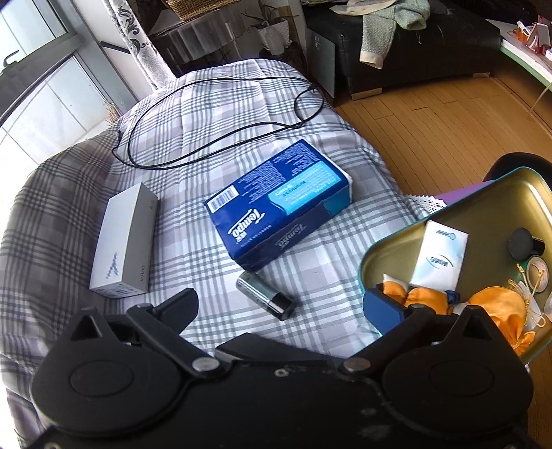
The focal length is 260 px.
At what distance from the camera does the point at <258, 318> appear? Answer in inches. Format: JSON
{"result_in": 11.1}

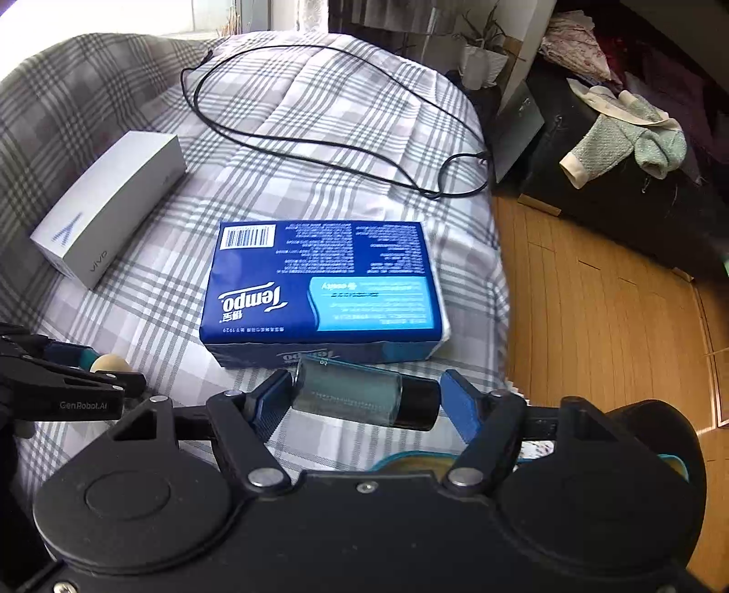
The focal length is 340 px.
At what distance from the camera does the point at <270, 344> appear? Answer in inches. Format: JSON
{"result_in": 7.9}

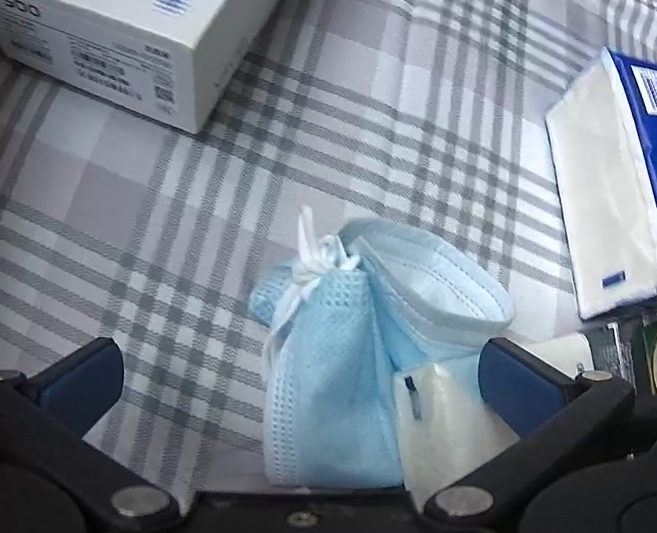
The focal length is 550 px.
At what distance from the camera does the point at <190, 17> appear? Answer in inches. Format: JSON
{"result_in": 5.7}

